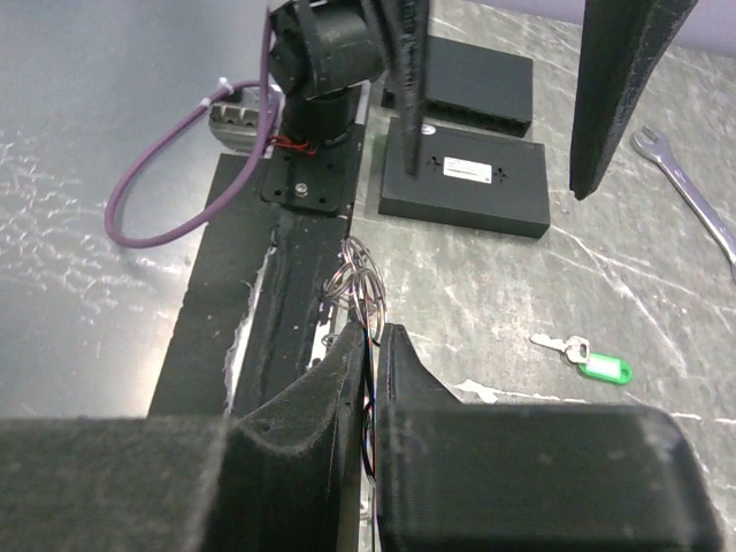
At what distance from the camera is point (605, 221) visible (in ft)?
1.604

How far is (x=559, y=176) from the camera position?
1.671 ft

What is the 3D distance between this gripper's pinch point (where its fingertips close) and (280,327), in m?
0.263

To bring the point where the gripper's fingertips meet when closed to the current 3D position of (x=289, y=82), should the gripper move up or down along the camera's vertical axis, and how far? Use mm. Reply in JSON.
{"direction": "up", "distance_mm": 169}

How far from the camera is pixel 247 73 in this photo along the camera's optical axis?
1.710 feet

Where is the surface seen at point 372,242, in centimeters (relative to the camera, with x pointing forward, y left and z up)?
(44.8, -0.4, 3.0)

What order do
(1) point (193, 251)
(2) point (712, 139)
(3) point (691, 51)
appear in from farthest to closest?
(3) point (691, 51), (2) point (712, 139), (1) point (193, 251)

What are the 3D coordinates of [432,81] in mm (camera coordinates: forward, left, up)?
(518, -69, 204)

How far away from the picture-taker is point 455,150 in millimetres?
477

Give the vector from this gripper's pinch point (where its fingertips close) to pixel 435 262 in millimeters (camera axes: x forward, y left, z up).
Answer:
(296, -57, 30)

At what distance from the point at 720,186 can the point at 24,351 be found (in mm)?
677

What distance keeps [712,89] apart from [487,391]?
0.526 m

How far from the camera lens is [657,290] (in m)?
0.458

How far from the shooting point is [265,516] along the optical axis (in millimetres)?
42

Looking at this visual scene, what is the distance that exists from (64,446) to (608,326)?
0.466 m

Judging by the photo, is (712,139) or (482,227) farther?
(712,139)

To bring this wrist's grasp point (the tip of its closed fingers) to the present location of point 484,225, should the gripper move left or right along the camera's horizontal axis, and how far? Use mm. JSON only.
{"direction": "right", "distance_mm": 106}

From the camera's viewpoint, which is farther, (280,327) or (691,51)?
(691,51)

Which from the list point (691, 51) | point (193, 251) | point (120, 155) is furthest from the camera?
point (691, 51)

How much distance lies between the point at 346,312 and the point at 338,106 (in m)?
0.180

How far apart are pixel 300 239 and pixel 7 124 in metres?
0.283

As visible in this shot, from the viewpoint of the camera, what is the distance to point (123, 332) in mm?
384

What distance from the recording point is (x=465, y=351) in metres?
0.409

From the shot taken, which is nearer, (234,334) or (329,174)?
(234,334)

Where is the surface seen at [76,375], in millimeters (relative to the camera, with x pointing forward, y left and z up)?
(367, 208, -71)

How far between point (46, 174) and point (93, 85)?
0.357ft

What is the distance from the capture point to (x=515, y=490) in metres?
0.030
